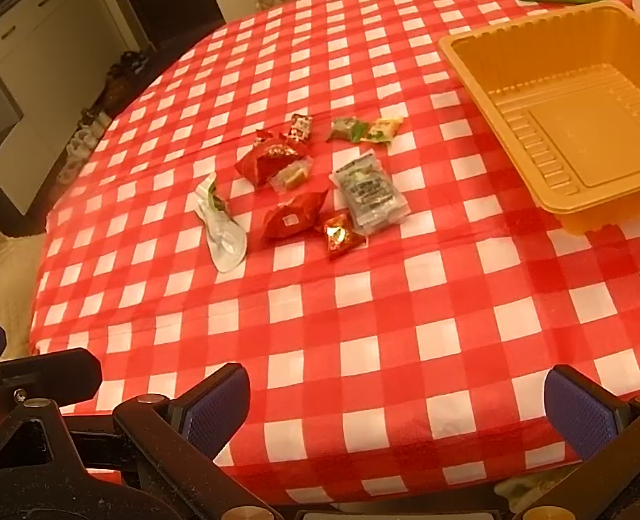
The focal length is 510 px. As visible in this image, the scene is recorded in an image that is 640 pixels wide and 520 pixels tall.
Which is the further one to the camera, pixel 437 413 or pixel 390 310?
pixel 390 310

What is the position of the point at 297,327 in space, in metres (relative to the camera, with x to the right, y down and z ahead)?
(-0.018, 0.051, 0.388)

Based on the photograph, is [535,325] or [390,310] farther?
[390,310]

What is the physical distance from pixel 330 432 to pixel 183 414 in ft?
0.789

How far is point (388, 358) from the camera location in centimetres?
34.5

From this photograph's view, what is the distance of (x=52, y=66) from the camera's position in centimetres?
241.5

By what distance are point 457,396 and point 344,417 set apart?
0.075 metres

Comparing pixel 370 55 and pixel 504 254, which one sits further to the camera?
pixel 370 55

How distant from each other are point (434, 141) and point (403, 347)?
222 mm

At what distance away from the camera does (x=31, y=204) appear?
2.213 metres

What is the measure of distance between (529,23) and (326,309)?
356 millimetres

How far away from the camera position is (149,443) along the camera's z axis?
0.080 metres

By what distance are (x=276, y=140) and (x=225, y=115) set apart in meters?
0.168

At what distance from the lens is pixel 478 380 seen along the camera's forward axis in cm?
31.0

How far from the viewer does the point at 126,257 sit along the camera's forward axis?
52.3 centimetres

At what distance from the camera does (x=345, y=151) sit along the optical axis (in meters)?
0.510

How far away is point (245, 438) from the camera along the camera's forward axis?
0.340 meters

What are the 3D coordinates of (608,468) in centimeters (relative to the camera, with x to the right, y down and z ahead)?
(4.2, 3.2, 6.3)

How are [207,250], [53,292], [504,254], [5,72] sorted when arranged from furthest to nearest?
[5,72], [53,292], [207,250], [504,254]

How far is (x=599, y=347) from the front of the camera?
0.958 feet

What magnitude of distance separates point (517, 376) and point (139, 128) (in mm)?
641

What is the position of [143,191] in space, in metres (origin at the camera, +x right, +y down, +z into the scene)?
(-0.215, -0.080, 0.592)

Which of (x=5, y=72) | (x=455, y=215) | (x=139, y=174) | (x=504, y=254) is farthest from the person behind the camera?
(x=5, y=72)
